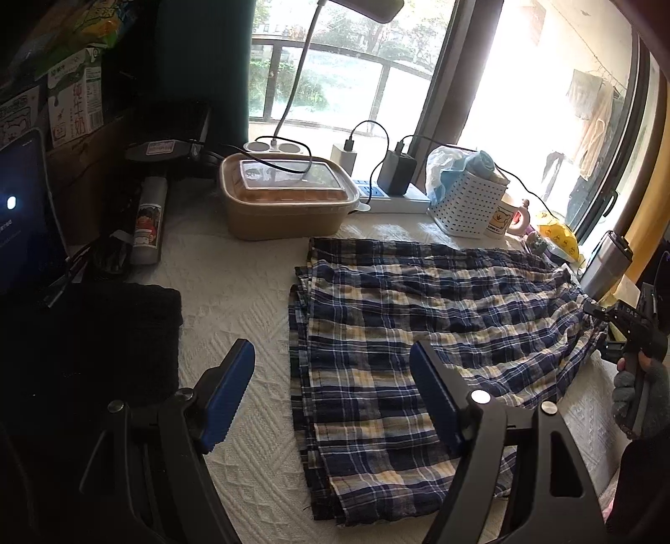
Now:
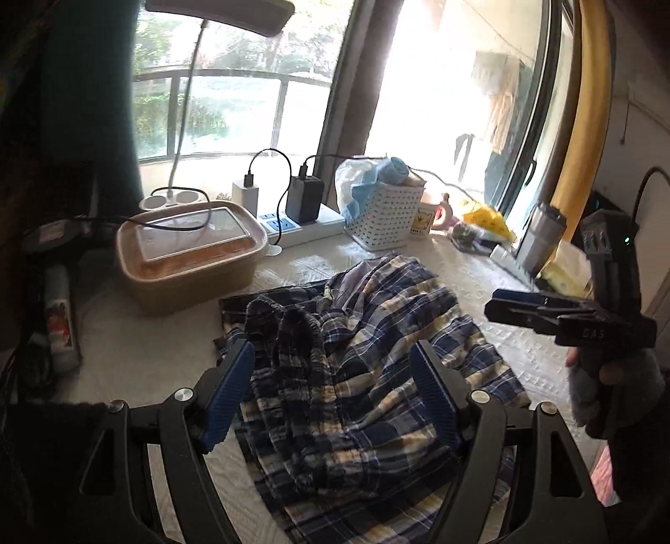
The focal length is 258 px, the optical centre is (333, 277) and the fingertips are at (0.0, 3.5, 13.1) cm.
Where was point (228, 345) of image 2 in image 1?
[311, 272]
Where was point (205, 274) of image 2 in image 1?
[298, 213]
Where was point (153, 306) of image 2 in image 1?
[241, 232]
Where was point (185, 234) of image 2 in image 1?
[286, 176]
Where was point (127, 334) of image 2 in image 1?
[210, 249]
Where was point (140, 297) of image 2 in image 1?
[231, 220]
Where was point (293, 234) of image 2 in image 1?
[381, 202]
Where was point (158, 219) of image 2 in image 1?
[262, 158]
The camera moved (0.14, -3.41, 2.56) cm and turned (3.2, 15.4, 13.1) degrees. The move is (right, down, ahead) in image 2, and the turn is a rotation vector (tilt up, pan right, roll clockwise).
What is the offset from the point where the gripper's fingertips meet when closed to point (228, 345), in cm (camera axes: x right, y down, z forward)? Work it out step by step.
Same point in image 1: (311, 272)
Lens distortion: too large to triangulate
Estimated depth ~ 20.7 cm
Right of the camera ~ -9.2 cm
Down from the camera ~ 5.9 cm
From the fingertips = (right, down, depth) - fingertips = (-9.2, 5.9, 20.7) - (0.0, 3.5, 13.1) = (-9.2, 2.4, 7.6) cm
Would the fingertips close on that exact spot? no
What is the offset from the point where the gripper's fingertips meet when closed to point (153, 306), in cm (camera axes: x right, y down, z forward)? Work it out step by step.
Same point in image 1: (241, 232)
Lens distortion: too large to triangulate
Estimated depth ~ 20.2 cm
Right of the camera ~ -17.3 cm
Down from the camera ~ 2.8 cm
From the fingertips = (right, down, depth) - fingertips = (-17.3, 2.8, 20.2) - (0.0, 3.5, 13.1) = (-17.3, -0.7, 7.1) cm
Would the fingertips close on that exact spot? no
